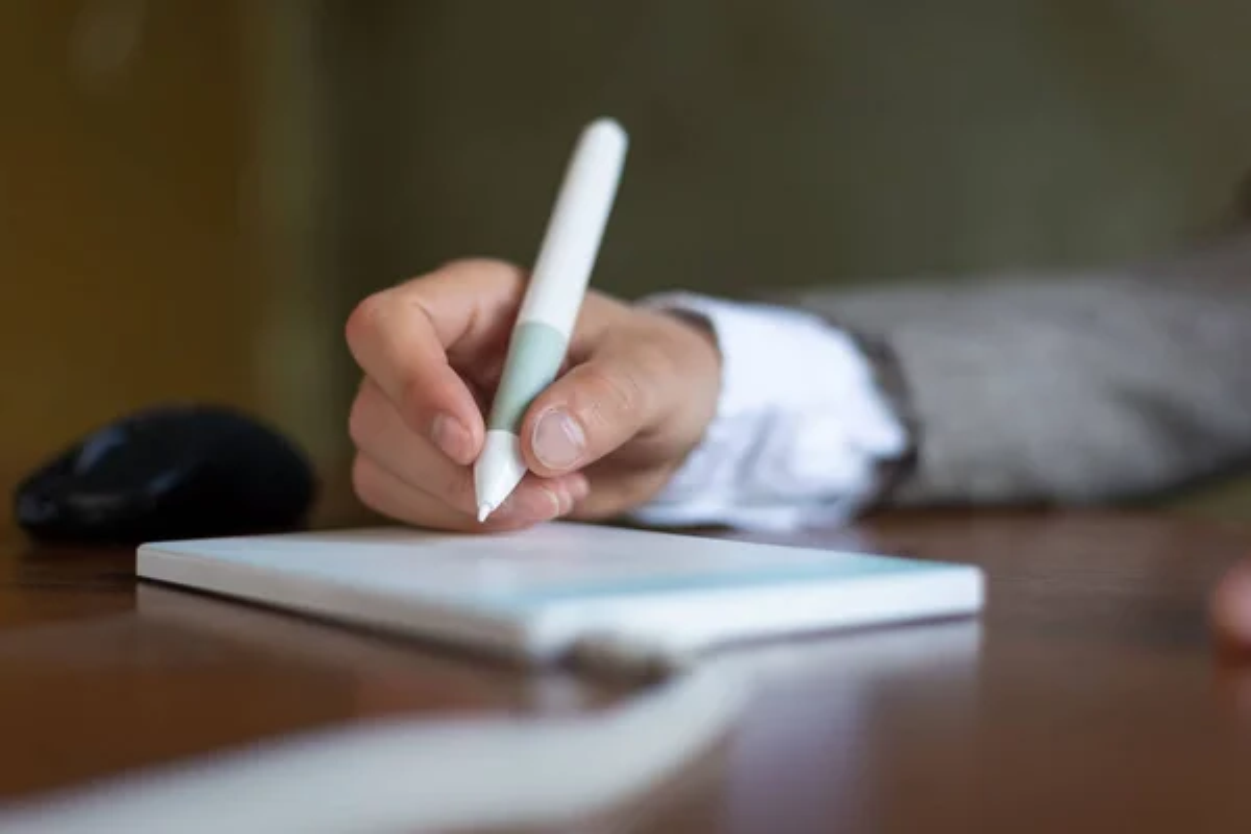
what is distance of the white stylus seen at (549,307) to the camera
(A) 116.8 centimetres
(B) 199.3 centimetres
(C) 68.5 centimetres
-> (C)
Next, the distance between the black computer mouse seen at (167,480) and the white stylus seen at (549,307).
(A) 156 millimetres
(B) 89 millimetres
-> (A)
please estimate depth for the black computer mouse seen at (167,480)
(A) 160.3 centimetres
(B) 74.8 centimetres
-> (B)
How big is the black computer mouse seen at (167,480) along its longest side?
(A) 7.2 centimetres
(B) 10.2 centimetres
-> (B)
